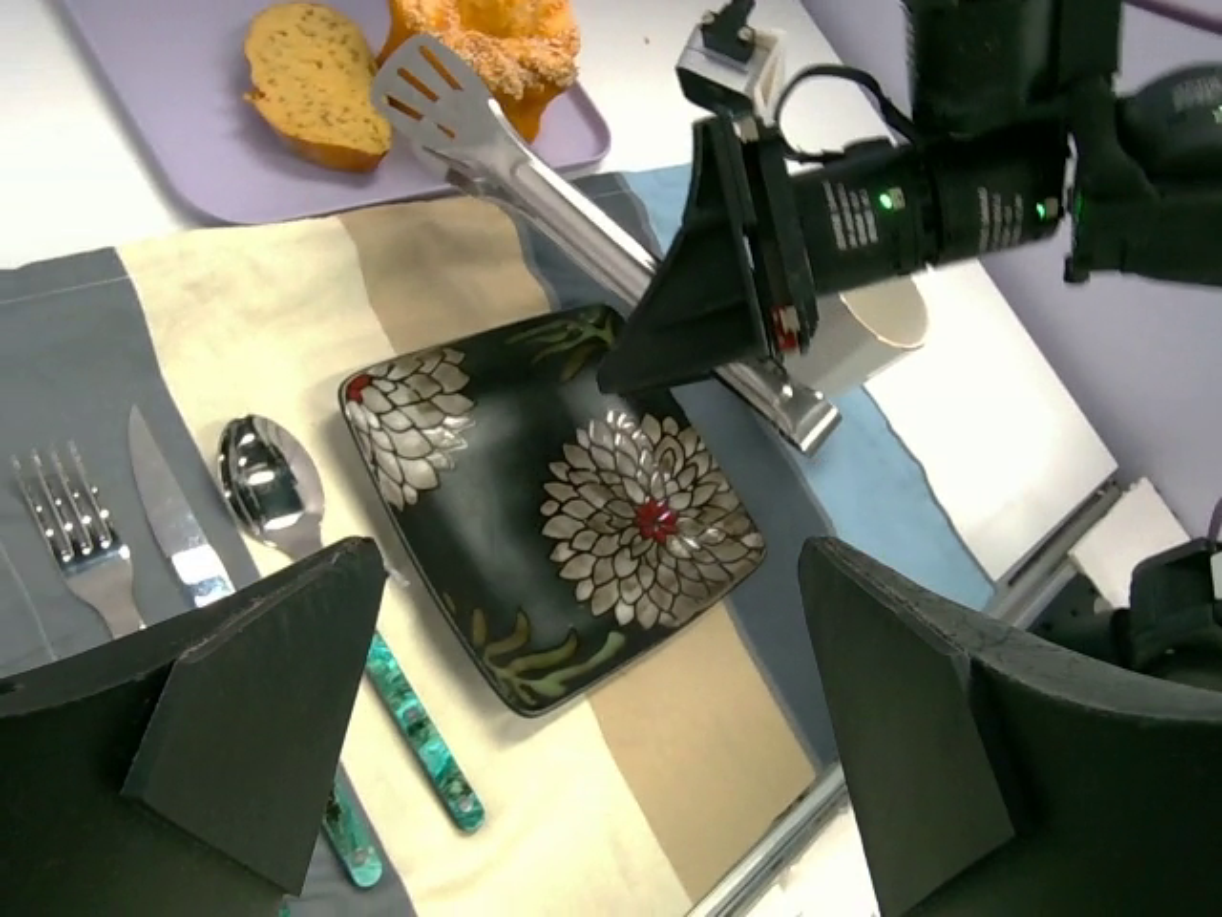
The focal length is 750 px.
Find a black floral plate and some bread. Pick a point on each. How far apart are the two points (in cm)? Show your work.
Black floral plate: at (569, 524), depth ~ 41.0 cm
Bread: at (308, 52), depth ~ 43.7 cm
Gap in the image plane ~ 31.8 cm
Depth gap = 43.7 - 41.0 = 2.7 cm
Straight-line distance = sqrt(gap in the image plane**2 + depth gap**2) = sqrt(31.8**2 + 2.7**2) = 31.9 cm
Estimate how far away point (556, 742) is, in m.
0.359
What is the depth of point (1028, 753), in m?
0.067
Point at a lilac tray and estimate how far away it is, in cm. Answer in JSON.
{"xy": [167, 56], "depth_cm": 41.9}
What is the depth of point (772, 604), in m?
0.455
